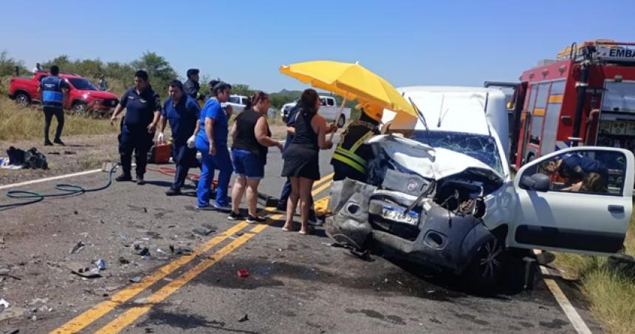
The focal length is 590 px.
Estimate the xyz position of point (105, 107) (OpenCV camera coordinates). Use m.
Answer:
(-8.85, -2.48, 24.64)

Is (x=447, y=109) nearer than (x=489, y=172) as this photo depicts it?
No

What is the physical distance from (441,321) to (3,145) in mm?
12648

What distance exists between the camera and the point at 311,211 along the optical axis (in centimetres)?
854

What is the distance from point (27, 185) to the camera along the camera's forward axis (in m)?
9.02

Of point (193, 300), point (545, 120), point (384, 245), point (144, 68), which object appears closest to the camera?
point (193, 300)

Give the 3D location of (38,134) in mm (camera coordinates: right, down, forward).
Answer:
(-7802, -920, 16547)

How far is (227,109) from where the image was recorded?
9.92m

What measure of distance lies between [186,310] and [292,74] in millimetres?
3655

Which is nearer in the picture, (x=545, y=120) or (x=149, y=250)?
(x=149, y=250)

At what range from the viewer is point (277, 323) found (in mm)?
4762

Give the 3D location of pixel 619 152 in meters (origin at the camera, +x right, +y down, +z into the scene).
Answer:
(3.41, -0.16, 6.66)

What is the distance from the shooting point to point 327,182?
42.4ft

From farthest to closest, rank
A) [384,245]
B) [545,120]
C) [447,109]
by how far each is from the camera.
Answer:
[545,120] > [447,109] > [384,245]

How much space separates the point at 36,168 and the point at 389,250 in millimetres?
7177

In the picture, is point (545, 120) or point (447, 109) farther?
point (545, 120)

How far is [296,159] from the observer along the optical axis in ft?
24.6

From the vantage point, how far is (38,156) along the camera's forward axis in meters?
10.7

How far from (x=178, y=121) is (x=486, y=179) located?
4858mm

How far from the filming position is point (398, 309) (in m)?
5.41

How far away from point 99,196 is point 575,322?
6543 millimetres

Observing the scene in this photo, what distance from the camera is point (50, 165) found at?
36.8 feet

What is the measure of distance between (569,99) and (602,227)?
609cm
